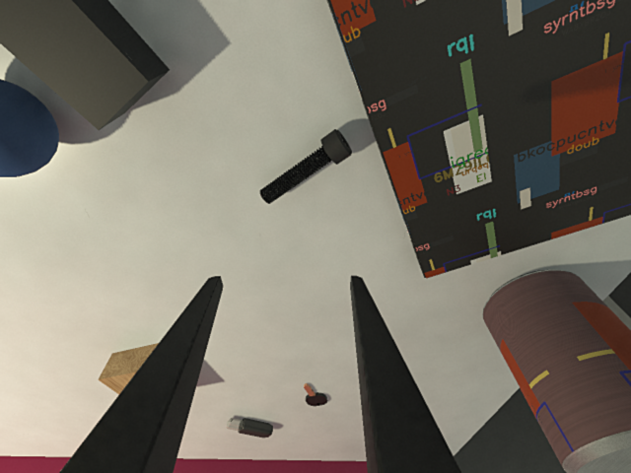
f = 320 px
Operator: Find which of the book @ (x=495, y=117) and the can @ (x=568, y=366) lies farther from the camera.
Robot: can
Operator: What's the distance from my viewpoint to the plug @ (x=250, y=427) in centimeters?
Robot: 36
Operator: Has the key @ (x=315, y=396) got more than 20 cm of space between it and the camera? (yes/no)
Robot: Yes
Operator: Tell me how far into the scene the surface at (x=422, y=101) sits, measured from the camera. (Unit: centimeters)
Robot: 15
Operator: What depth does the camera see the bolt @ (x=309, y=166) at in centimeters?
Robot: 17
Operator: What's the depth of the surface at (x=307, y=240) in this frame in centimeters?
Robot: 21
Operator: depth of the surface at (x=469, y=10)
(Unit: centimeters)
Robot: 13
